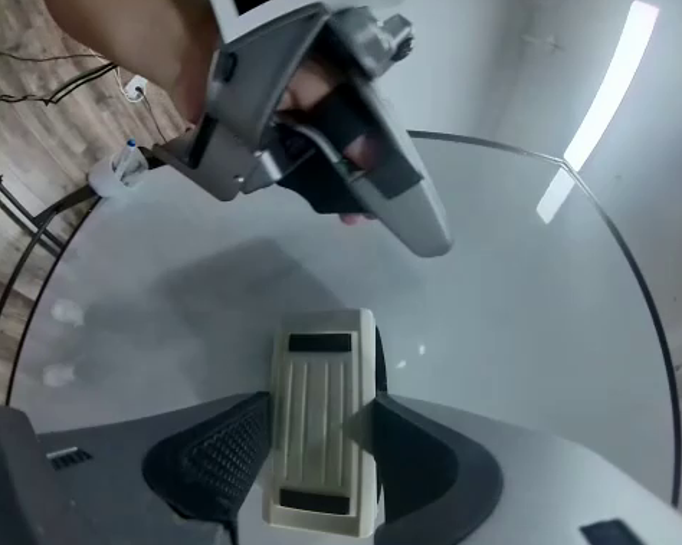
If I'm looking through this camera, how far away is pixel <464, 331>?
132 mm
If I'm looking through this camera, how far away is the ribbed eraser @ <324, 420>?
85 mm
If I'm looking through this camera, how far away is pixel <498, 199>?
207 mm
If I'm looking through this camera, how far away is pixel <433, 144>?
270 mm
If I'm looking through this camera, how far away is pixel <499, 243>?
170 mm
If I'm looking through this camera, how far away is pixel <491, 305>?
139 mm
